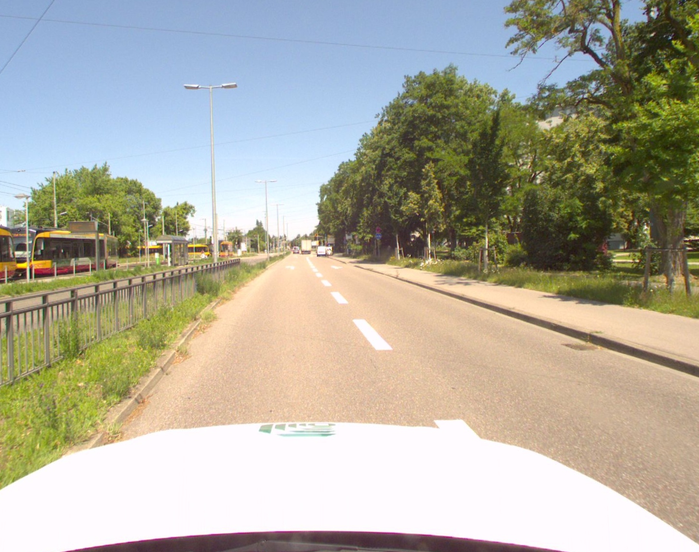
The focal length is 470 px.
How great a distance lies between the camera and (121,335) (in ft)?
22.5

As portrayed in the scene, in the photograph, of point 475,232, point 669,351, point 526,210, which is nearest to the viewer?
point 669,351

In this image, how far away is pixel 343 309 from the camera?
1172cm

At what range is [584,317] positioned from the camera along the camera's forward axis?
961cm

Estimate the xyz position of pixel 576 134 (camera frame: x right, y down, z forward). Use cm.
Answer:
(1458, -925, 3253)

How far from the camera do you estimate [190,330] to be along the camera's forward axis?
8.01 m

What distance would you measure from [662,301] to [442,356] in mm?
6323

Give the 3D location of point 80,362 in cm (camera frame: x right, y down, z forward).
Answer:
(-304, 97, 504)

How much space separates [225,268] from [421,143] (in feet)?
77.1

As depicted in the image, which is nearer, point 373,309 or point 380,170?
point 373,309

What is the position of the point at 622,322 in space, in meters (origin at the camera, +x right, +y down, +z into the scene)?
(4.68, 0.77, 8.98)

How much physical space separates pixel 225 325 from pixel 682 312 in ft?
28.6

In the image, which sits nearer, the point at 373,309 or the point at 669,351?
the point at 669,351

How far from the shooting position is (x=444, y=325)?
9523 mm

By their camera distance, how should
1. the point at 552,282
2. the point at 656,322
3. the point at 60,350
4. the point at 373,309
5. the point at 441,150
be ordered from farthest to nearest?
the point at 441,150 → the point at 552,282 → the point at 373,309 → the point at 656,322 → the point at 60,350

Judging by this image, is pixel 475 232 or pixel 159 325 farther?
pixel 475 232

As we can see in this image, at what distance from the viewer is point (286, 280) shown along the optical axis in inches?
865

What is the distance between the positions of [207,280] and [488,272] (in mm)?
11384

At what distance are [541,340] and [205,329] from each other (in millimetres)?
5769

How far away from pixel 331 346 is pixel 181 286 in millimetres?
5769

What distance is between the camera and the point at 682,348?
688cm

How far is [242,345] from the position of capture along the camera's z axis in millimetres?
7312

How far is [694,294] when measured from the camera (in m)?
10.2
